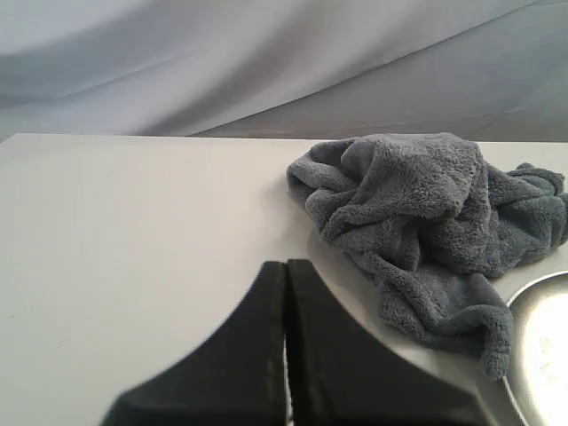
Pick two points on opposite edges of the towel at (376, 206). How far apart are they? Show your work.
Actual span ≈ 26.4 cm
Edges: (288, 166), (511, 269)
Span in the image = sqrt((511 - 288)^2 + (269 - 166)^2) = 246 px
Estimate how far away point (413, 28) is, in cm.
99.2
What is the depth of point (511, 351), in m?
0.32
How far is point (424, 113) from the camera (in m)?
1.10
